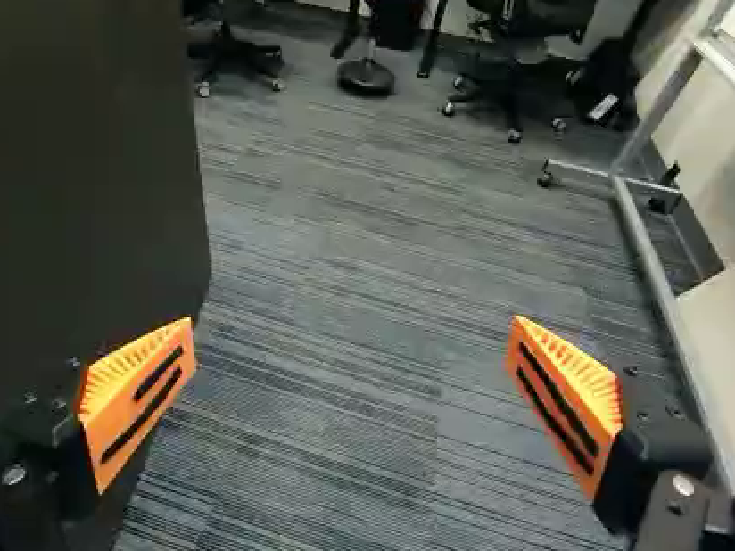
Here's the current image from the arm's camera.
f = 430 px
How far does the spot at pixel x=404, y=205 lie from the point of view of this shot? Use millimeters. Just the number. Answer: 1624
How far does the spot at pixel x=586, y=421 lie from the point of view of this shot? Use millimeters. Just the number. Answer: 135
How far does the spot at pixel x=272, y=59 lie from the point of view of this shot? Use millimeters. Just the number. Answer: 2300
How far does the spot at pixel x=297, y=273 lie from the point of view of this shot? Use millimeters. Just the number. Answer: 1318
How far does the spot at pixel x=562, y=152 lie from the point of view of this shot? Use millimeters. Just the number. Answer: 2087
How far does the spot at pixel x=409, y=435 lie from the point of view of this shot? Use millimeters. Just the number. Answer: 1063
